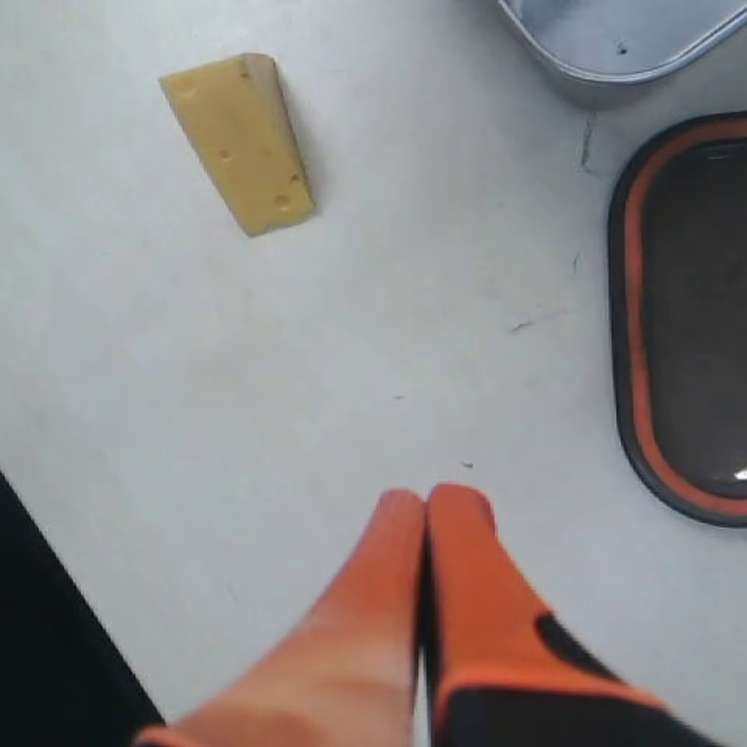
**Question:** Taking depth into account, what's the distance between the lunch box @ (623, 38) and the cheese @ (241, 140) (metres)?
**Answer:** ~0.156 m

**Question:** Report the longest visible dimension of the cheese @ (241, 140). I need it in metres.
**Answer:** Best guess, 0.069 m.

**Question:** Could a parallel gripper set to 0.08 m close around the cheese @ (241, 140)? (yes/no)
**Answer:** Yes

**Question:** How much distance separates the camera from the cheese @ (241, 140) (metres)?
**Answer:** The camera is 0.301 m from the cheese @ (241, 140).

